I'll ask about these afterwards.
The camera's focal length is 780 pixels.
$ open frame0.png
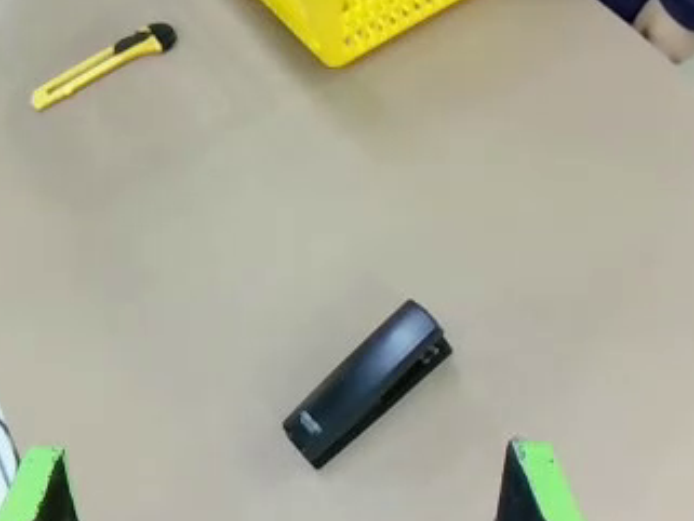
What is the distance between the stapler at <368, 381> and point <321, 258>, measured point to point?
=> ~126 mm
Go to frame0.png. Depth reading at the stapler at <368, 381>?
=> ~466 mm
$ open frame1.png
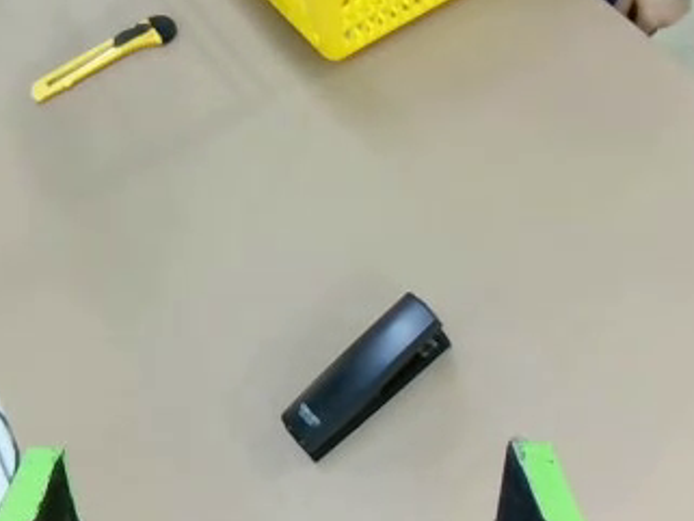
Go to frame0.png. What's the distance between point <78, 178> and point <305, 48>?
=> ~223 mm
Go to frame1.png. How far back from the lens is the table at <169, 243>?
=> ~580 mm
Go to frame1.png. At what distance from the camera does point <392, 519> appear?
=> ~471 mm
